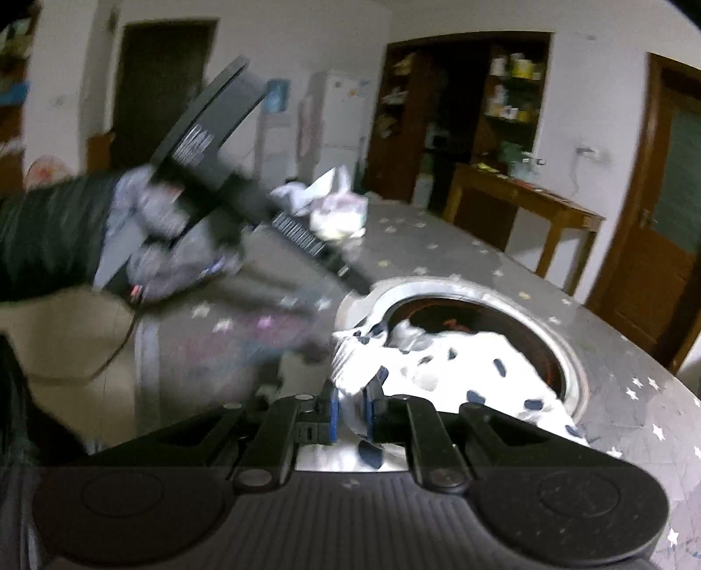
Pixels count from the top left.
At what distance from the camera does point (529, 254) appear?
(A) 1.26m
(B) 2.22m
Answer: B
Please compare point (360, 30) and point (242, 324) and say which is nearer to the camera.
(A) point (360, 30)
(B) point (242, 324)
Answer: B
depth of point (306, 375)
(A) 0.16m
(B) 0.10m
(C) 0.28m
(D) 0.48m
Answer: C
